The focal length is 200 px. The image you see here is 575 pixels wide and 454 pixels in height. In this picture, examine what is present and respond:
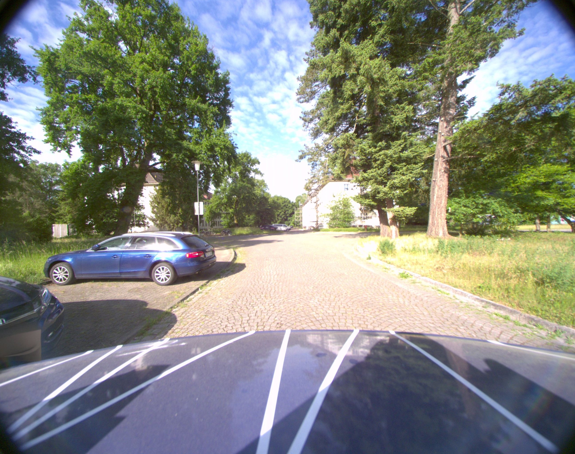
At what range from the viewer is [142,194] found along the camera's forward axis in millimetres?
17489

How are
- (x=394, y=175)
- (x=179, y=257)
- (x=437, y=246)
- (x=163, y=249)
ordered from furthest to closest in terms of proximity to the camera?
1. (x=394, y=175)
2. (x=437, y=246)
3. (x=163, y=249)
4. (x=179, y=257)

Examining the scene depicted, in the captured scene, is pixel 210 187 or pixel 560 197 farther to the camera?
pixel 210 187

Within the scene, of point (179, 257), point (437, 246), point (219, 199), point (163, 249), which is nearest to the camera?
point (179, 257)

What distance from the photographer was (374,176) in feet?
40.4

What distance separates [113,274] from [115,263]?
280 mm

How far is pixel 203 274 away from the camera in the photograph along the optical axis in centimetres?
586

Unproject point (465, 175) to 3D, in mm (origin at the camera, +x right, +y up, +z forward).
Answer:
(11382, 3435, 13027)

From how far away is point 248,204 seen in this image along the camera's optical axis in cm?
5928

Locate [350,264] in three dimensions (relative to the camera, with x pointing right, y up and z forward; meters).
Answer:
(2.61, -1.49, 8.53)

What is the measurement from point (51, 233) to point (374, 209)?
29.7m

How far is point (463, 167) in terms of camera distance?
1411 cm

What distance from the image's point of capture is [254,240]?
22.2 metres

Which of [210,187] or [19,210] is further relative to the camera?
[210,187]

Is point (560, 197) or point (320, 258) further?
point (560, 197)

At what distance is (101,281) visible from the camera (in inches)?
212

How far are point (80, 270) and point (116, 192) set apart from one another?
15086mm

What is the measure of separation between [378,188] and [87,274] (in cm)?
1325

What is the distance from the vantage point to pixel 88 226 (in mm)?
20539

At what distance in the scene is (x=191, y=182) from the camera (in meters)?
20.3

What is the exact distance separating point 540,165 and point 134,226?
57870mm

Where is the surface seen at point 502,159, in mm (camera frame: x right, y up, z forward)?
(12076, 3965, 11404)

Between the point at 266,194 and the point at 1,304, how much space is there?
78.9m
